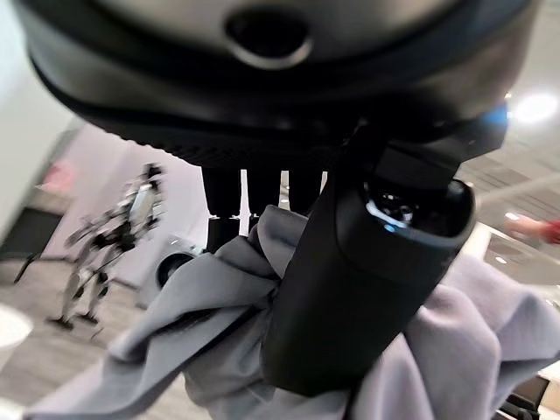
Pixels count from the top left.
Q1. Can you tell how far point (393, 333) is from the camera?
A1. 73 millimetres

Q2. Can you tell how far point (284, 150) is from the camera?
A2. 74 millimetres

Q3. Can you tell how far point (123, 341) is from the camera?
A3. 103 millimetres

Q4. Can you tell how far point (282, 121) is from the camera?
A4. 61 millimetres

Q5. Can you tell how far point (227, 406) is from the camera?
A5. 102 millimetres

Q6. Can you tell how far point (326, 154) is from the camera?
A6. 77 millimetres

